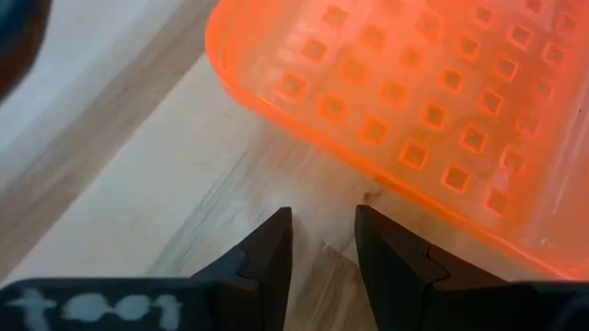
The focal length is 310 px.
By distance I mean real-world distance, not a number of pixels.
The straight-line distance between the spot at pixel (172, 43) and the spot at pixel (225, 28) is 2.6cm.
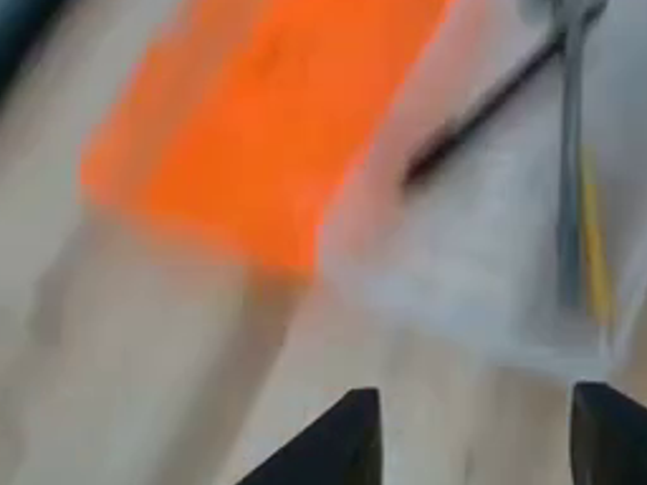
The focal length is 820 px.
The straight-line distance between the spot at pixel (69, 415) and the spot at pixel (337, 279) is 13.5cm.
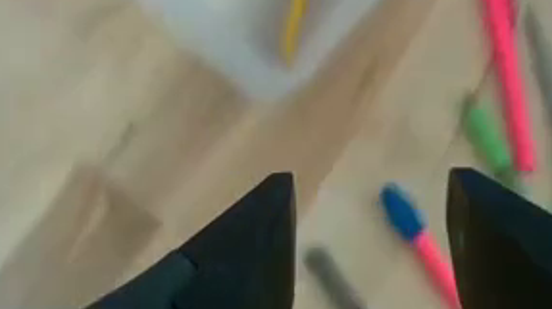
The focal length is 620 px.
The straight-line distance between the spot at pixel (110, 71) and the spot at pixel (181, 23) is 4.0cm.
